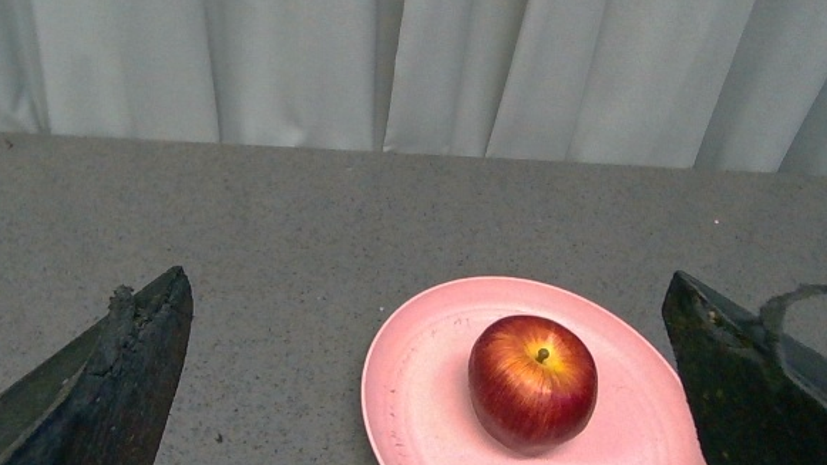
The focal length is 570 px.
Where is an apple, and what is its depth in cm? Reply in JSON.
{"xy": [534, 381], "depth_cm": 33.5}
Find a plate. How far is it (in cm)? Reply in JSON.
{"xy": [635, 461], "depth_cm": 36.8}
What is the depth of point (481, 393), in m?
0.350
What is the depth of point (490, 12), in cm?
60.8
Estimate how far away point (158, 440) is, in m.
0.088
